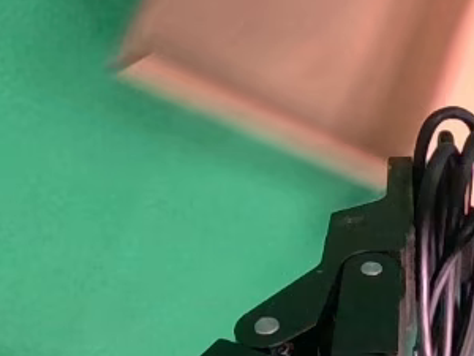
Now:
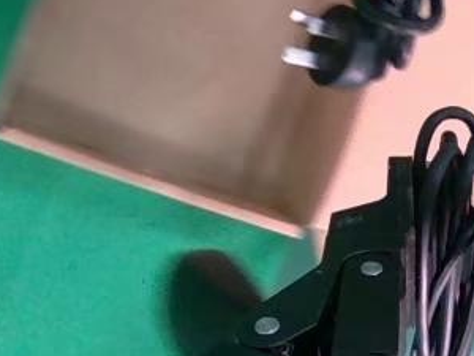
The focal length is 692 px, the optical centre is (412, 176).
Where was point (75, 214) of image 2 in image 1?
[190, 151]
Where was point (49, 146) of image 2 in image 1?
[177, 77]
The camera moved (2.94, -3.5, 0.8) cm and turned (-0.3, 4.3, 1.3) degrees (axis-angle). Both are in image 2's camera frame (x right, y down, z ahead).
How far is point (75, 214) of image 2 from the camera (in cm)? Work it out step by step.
Match in image 1: (190, 151)
Lens distortion: small
Without the rotation = (190, 151) rotated by (0.3, -4.3, -1.3) degrees = (131, 152)
Parallax in y = 152 - 214 = -62 px
Pixels from centre = 152 - 176 = -24 px
Depth = (focal length · move down - pixels from centre · move ahead) / parallax = (692 · (-3.5) - (-24) · 0.8) / (-62) = (-2422 - (-19.2)) / (-62) = -2402.8 / (-62) = 38.8 cm
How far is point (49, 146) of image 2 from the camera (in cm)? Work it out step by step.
Match in image 1: (177, 77)
Lens distortion: small
Without the rotation = (177, 77) rotated by (0.3, -4.3, -1.3) degrees = (115, 76)
Parallax in y = 76 - 146 = -70 px
Pixels from centre = 76 - 176 = -100 px
Depth = (focal length · move down - pixels from centre · move ahead) / parallax = (692 · (-3.5) - (-100) · 0.8) / (-70) = (-2422 - (-80)) / (-70) = -2342 / (-70) = 33.5 cm
